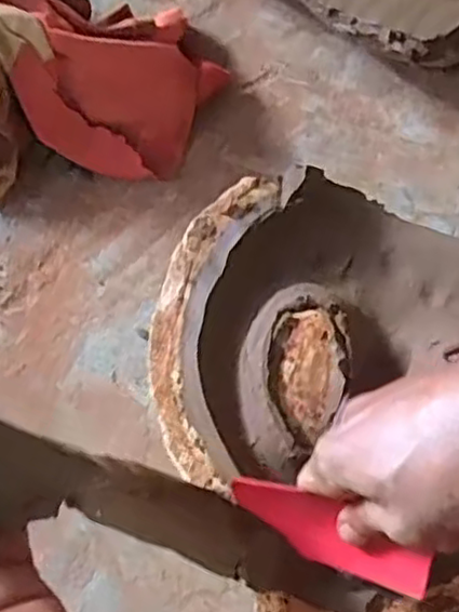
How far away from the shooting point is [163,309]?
44.6 cm

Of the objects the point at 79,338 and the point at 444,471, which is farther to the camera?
the point at 79,338

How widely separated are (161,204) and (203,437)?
0.610ft

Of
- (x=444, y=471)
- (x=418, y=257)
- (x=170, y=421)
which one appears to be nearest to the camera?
(x=444, y=471)

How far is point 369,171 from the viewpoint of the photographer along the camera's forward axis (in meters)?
0.538

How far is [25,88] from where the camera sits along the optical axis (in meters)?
0.488

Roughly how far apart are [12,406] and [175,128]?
0.749ft

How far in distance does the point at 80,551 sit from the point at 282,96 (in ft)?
1.166

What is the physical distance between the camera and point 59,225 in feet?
1.729

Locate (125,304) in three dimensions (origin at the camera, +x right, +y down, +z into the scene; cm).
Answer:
(-7.3, -0.1, 50.9)

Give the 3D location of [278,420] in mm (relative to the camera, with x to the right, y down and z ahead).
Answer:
(28, 66, 418)

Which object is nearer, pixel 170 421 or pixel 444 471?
pixel 444 471

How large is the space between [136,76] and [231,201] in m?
0.125

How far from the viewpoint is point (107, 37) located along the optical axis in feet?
1.623

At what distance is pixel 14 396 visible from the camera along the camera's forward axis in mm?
488

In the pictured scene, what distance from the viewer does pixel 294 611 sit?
42.5cm

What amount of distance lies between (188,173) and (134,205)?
0.047m

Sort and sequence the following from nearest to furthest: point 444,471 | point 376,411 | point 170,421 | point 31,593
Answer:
point 31,593, point 444,471, point 376,411, point 170,421

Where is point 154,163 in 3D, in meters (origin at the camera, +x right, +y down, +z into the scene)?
(-0.054, -0.103, 0.530)

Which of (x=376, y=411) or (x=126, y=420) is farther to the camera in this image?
(x=126, y=420)

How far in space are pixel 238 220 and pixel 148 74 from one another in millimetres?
137

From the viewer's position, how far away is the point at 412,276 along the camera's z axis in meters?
0.476

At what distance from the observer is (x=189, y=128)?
1.766 ft
